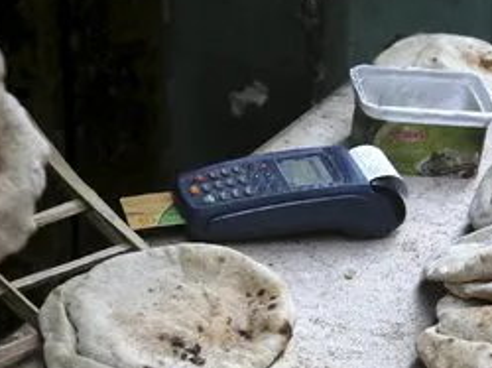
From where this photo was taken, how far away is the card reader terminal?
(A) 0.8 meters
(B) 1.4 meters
B
